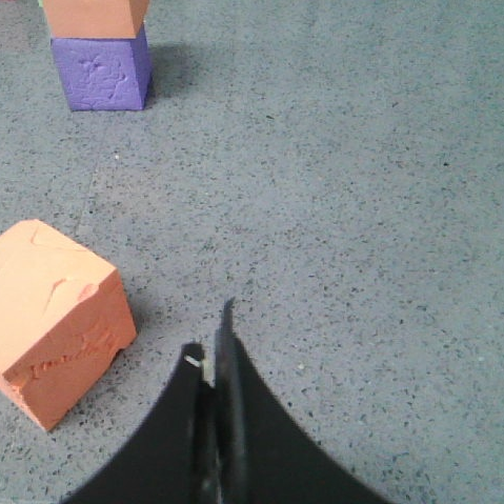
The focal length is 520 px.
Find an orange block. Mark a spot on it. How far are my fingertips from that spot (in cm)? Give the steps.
Where the fingertips would meet: pixel (217, 381), depth ≈ 11.7 cm
Orange block: pixel (88, 19), depth ≈ 35.4 cm
Ahead = object depth - fingertip depth = 35.4 - 11.7 = 23.7 cm
Right of the fingertips ≈ -8.1 cm
Down from the fingertips ≈ -18.1 cm
Total distance = √(ahead² + right² + down²) = √(23.7² + (-8.1)² + (-18.1)²) = 30.9 cm
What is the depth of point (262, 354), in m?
0.262
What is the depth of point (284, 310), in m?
0.278
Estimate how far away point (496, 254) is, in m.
0.294
